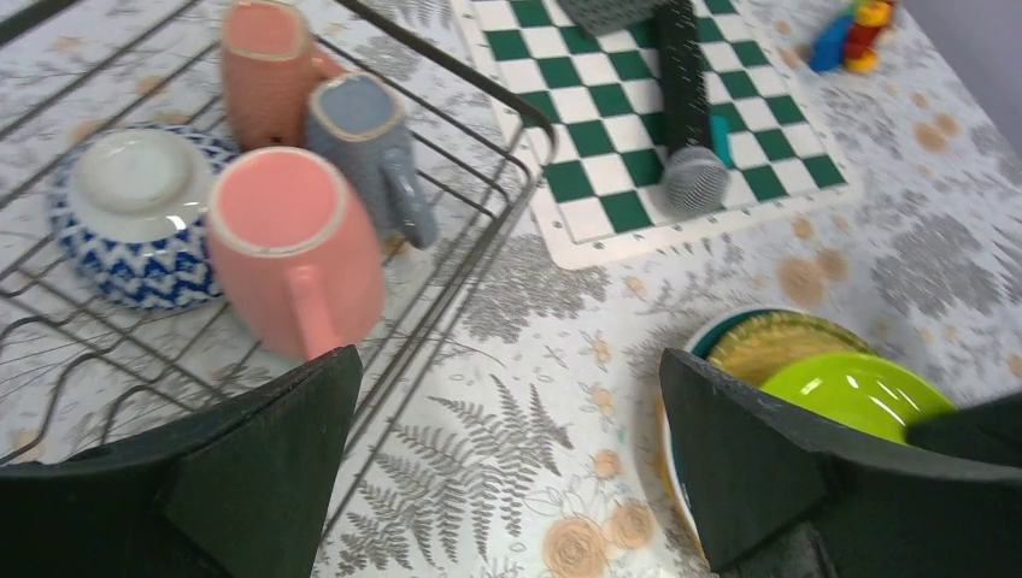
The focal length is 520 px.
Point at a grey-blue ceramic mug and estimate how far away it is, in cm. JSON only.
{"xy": [356, 131], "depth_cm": 26.4}
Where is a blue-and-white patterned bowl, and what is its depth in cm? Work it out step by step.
Pixel: (133, 180)
Endpoints: (127, 306), (148, 123)
Apparent span = √((148 − 127)² + (306 − 123)²) = 184 px
True span ≈ 10.1 cm
Distance = focal length × true span / apparent span = 520 × 10.1 / 184 = 28.5 cm
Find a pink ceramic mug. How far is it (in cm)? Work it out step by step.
Pixel: (292, 237)
Endpoints: (217, 278), (370, 224)
Apparent span = √((370 − 217)² + (278 − 224)²) = 162 px
True span ≈ 7.2 cm
Distance = focal length × true span / apparent span = 520 × 7.2 / 162 = 23.1 cm
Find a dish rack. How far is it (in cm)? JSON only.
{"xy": [129, 367], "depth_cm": 30.0}
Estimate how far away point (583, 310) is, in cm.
37.9
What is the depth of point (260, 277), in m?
0.22
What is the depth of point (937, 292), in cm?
46.4
